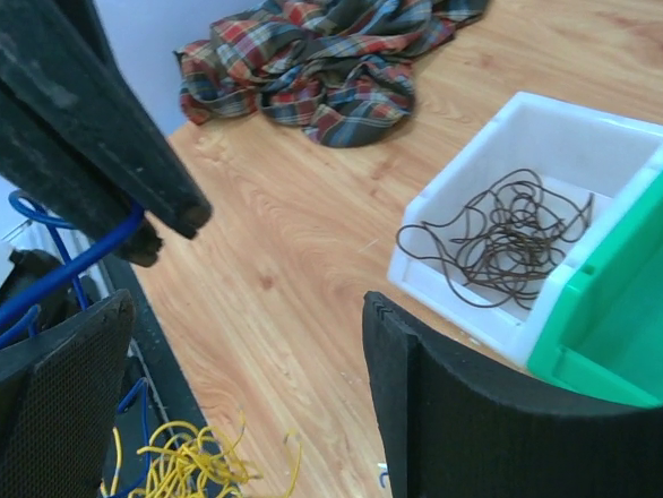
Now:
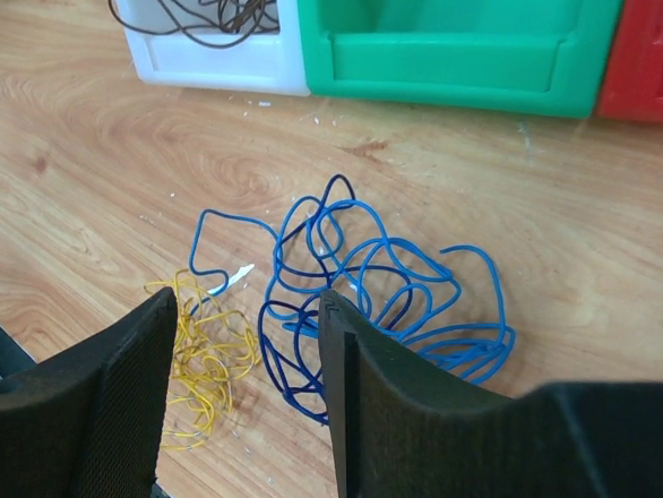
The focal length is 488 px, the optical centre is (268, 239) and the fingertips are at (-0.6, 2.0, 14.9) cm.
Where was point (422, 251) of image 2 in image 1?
out of view
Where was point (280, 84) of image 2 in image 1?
[503, 349]
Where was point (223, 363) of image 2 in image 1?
out of view
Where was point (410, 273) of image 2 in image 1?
out of view
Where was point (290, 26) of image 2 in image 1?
[534, 324]
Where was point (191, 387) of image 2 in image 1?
out of view
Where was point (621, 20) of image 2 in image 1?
out of view
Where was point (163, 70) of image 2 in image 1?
[409, 284]
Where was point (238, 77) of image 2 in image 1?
[471, 325]
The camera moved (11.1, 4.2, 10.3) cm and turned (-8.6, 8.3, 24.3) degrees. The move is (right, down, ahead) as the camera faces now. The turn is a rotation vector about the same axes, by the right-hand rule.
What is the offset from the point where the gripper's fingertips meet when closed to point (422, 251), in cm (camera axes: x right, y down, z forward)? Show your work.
In image 1: out of view, so can't triangulate
Depth ≈ 21.9 cm
Right of the camera = (x − centre x) × depth ÷ focal length = (422 − 268) × 21.9 ÷ 488 = 6.9 cm
Down from the camera = (y − centre y) × depth ÷ focal length = (251 − 239) × 21.9 ÷ 488 = 0.5 cm
From the fingertips = (right, down, depth) − fingertips = (6.9, 0.5, 21.9) − (-0.6, 2.0, 14.9) = (7.5, -1.5, 7.0) cm
Would the fingertips close on that exact spot? no
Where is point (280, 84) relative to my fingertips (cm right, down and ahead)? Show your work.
In image 1: (503, 349)
Lens distortion: small
Without the rotation = (503, 349) rotated by (8.6, -8.3, -24.3) degrees = (429, 187)
Shift in x = 429 − 280 = 149 px
Pixels from centre = 429 − 268 = 161 px
Depth = (focal length × move right − pixels from centre × move ahead) ÷ shift = (488 × 11.1 − 161 × 10.3) ÷ 149 = (5416.8 − 1658.3) ÷ 149 = 3758.5 ÷ 149 = 25.2 cm
Right of the camera = (x − centre x) × depth ÷ focal length = (280 − 268) × 25.2 ÷ 488 = 0.6 cm
Down from the camera = (y − centre y) × depth ÷ focal length = (84 − 239) × 25.2 ÷ 488 = -8.0 cm
From the fingertips = (right, down, depth) − fingertips = (0.6, -8.0, 25.2) − (-0.6, 2.0, 14.9) = (1.2, -10.0, 10.3) cm
Would the fingertips close on that exact spot? no
